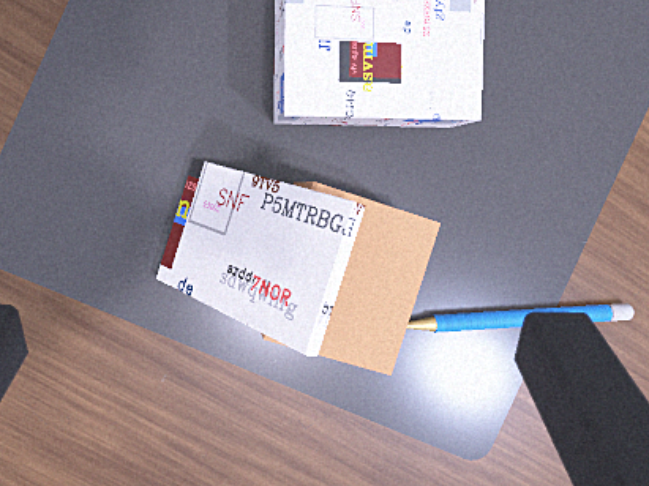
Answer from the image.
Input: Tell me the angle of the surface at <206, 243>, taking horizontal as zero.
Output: approx. 50 degrees
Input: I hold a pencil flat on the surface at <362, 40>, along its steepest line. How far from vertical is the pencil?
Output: approx. 90 degrees
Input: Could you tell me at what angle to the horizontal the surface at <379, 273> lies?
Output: approx. 0 degrees
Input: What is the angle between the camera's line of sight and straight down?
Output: approx. 13 degrees
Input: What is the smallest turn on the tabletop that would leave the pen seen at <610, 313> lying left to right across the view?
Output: approx. 1 degree
